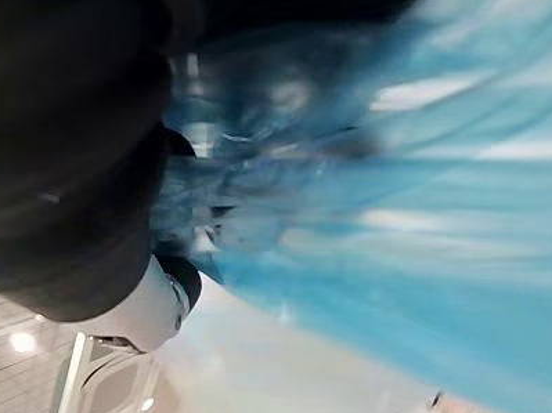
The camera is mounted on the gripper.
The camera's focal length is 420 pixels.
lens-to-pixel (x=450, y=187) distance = 12.5 centimeters
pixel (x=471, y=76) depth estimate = 12.2 centimeters
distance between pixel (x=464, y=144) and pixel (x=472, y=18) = 3.2 centimeters
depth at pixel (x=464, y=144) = 12.4 centimeters
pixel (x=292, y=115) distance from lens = 12.0 centimeters
